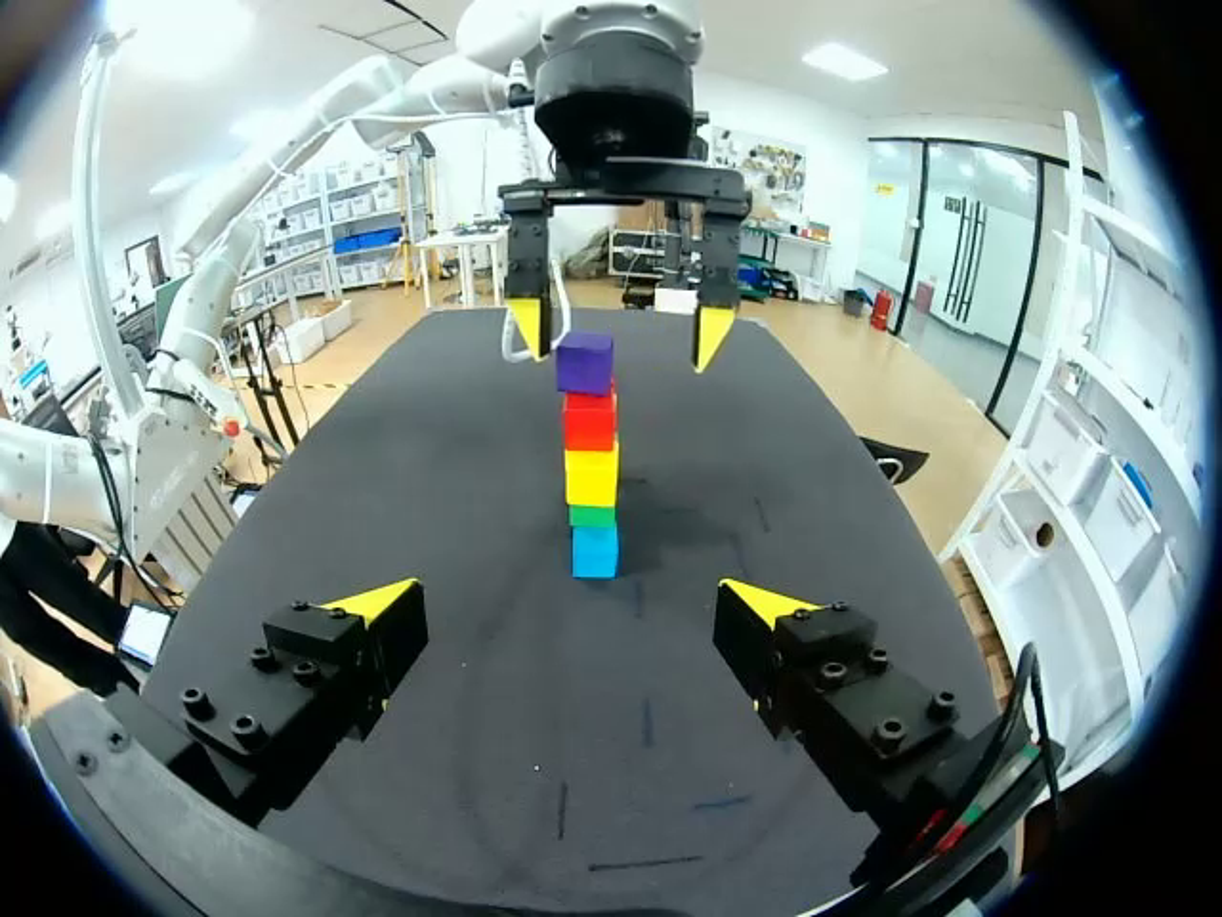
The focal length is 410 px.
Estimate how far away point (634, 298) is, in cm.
307.1
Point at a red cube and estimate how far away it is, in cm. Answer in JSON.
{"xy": [587, 411], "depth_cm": 23.1}
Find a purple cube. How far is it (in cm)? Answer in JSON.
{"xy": [583, 354], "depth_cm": 22.5}
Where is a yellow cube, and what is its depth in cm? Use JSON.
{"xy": [592, 472], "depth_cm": 24.1}
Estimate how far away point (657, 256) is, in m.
3.432
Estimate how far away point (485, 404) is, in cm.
46.7
